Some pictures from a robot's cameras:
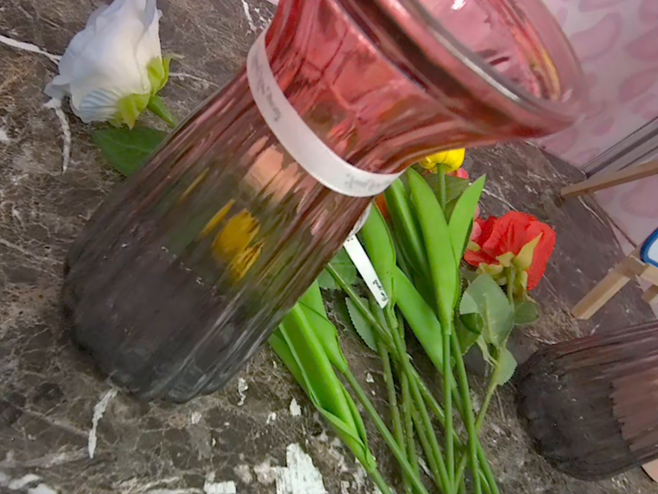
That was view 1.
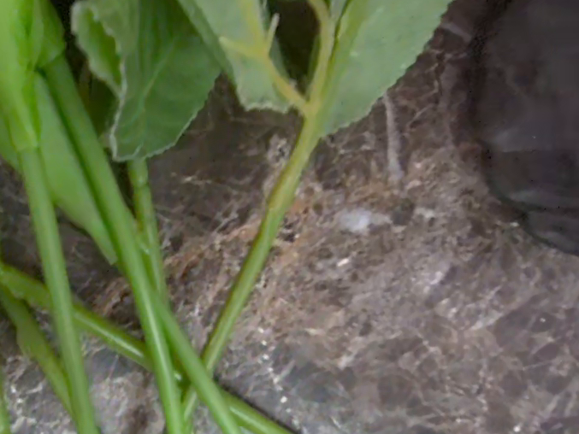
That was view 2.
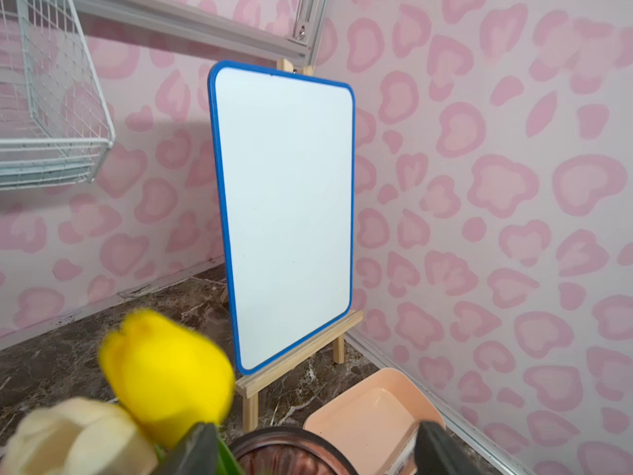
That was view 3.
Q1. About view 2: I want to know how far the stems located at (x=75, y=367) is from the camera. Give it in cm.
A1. Approx. 11.2 centimeters

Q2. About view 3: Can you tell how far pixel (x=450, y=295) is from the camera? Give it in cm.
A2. Approx. 55.1 centimeters

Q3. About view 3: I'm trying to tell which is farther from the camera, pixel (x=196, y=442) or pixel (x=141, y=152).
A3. Pixel (x=141, y=152)

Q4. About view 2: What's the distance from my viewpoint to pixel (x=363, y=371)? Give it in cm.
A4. Approx. 17.7 centimeters

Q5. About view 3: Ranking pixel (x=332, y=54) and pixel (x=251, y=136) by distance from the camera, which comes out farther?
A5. Pixel (x=332, y=54)

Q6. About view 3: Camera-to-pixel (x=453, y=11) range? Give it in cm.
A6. Approx. 46.2 centimeters

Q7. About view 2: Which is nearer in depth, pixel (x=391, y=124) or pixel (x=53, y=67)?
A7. Pixel (x=53, y=67)

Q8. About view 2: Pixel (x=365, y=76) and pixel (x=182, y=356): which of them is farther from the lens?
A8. Pixel (x=365, y=76)

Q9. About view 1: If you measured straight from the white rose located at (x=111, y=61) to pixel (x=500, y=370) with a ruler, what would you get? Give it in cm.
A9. Approx. 35.3 centimeters

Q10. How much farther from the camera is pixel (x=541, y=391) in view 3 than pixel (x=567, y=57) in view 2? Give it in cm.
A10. 33.6 centimeters

